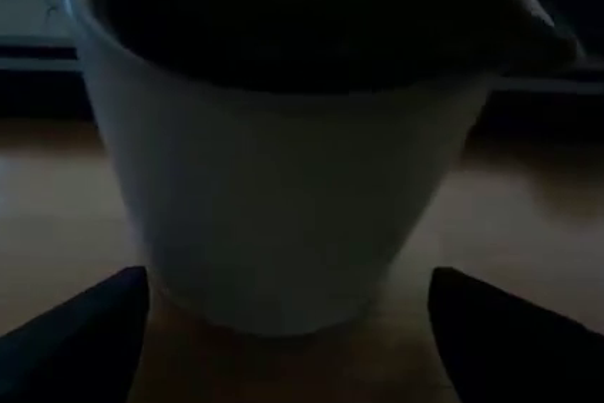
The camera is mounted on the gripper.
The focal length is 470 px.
> move needed by the fingertips to reach the white pot at (281, 182), gripper frame
A. 0.004 m left, 0.033 m up, 0.027 m back
B. 0.004 m left, 0.033 m down, 0.027 m back
A.
> In the gripper's camera frame: up or down to point at the potted plant at (294, 64)?
A. down
B. up
B.
